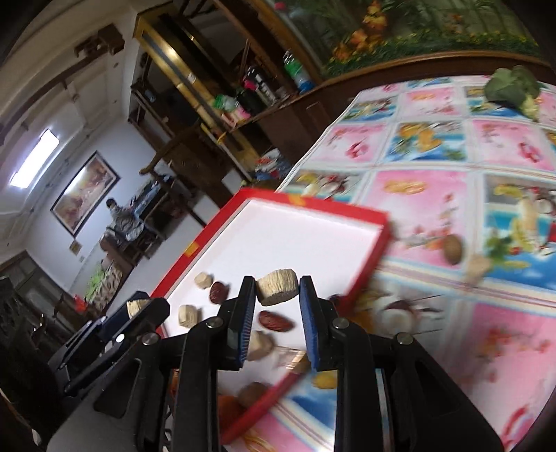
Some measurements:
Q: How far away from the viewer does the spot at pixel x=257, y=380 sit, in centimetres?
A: 15.2 centimetres.
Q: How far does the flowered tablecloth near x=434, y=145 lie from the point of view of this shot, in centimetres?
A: 21.7 centimetres.
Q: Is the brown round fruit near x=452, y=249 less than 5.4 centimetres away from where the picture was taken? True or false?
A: False.
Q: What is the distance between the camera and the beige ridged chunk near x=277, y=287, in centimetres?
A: 11.1 centimetres.
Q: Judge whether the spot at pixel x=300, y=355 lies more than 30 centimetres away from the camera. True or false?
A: False.
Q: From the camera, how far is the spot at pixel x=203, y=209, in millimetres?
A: 3152 millimetres.
